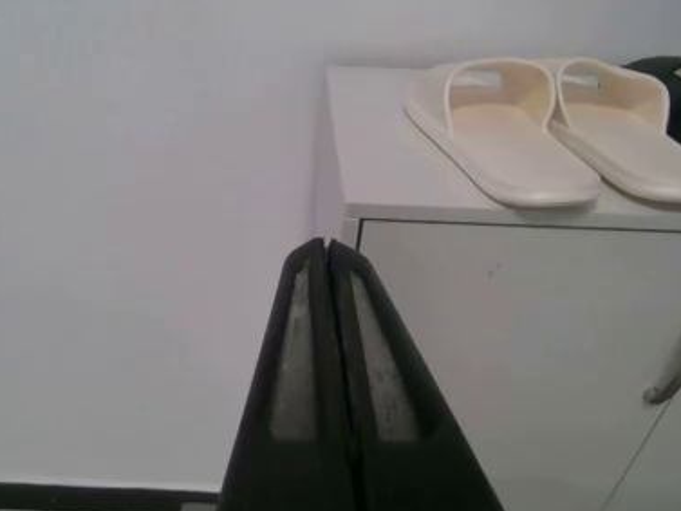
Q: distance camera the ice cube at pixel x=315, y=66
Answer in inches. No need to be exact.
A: There isn't an ice cube in this view.
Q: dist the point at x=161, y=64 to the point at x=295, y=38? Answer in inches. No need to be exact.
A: Around 5in, point to point.
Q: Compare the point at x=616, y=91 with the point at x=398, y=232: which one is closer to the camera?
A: The point at x=398, y=232 is the nearer one.
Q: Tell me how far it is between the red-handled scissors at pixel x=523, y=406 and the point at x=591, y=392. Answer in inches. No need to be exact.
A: This photo doesn't show any red-handled scissors.
